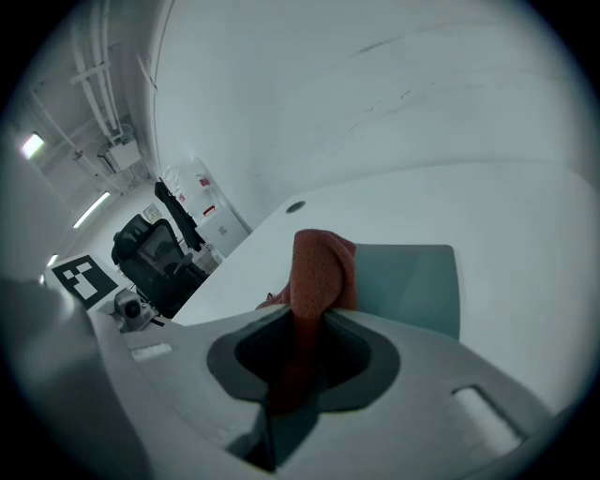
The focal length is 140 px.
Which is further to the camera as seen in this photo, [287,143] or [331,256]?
[287,143]

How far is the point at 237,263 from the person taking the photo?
332 millimetres

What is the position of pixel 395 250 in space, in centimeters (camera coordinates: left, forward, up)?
(-11.3, 14.9, -1.7)

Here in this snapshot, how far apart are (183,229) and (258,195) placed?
182.3 cm

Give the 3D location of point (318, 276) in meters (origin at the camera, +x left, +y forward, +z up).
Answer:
(-0.013, 0.100, -0.029)

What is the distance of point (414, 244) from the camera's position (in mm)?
149

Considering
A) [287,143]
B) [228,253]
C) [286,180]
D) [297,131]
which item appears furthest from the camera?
[228,253]

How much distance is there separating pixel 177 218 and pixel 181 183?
1.221m

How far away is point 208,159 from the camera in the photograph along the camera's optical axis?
82.8 centimetres

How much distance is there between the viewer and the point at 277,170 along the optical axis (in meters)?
0.562

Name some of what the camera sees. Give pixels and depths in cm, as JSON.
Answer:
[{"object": "cloth", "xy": [319, 267], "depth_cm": 10.1}, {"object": "cover", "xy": [412, 282], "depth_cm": 11.1}]

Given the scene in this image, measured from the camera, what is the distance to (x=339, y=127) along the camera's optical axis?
0.330 metres

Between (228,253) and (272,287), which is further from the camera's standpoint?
(228,253)

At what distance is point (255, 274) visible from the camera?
270mm

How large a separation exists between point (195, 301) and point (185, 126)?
120.5 cm

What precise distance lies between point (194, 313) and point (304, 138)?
57.2 cm

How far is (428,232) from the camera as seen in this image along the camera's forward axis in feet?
0.489

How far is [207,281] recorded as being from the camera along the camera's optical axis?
329 millimetres
